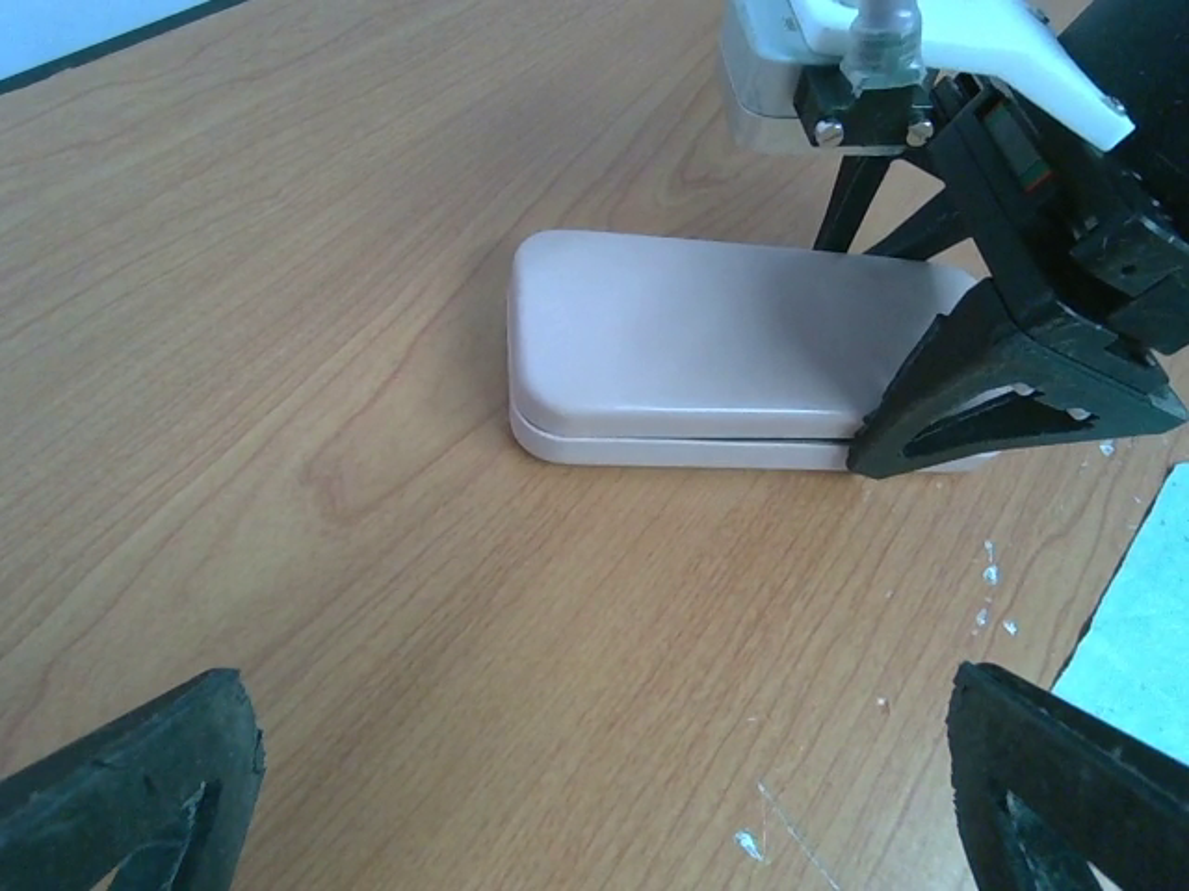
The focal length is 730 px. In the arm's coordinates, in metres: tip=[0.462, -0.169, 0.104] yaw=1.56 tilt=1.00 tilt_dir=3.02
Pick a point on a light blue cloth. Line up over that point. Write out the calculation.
Light blue cloth: pixel (1124, 676)
Going straight down, the gripper lands at: (533, 797)
Gap right in the picture ~ 0.177 m
Gap up in the picture ~ 0.035 m
Picture right, in the arm's axes = (cos(yaw), sin(yaw)) = (cos(1.56), sin(1.56)) = (0.011, 1.000)
Picture up, in the arm's axes = (-sin(yaw), cos(yaw)) = (-1.000, 0.011)
Move = gap right * picture right + gap up * picture up = 0.177 * (0.011, 1.000) + 0.035 * (-1.000, 0.011) = (-0.033, 0.177) m
Goal = tip + move = (0.462, -0.169) + (-0.033, 0.177) = (0.429, 0.008) m
Length of the move = sqrt((-0.033)**2 + 0.177**2) = 0.180 m
Lined up to begin with (within 0.02 m)? 0.180 >= 0.02, so no
